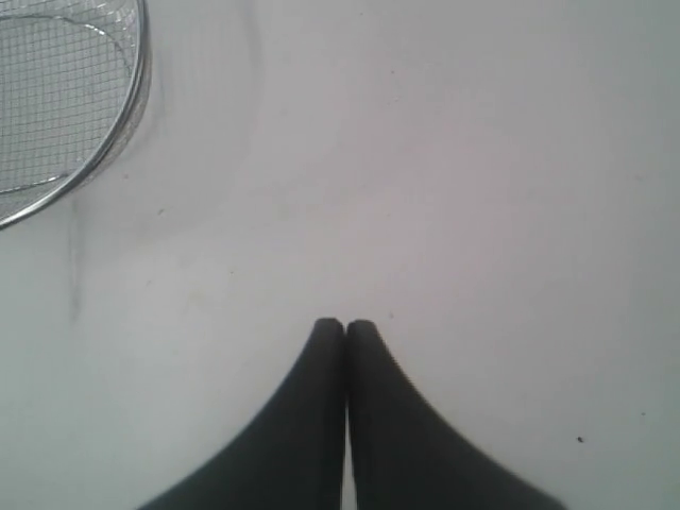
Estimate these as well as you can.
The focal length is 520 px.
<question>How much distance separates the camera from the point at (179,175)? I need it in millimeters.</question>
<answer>333 millimeters</answer>
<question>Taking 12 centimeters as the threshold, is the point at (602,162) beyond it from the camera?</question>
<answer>Yep</answer>
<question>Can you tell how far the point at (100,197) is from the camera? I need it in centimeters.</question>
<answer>34.2 centimeters</answer>
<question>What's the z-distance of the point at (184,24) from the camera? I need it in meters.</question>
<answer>0.348 meters</answer>
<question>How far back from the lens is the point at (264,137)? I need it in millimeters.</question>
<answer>326 millimeters</answer>
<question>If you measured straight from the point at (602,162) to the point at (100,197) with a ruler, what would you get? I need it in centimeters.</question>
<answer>30.2 centimeters</answer>
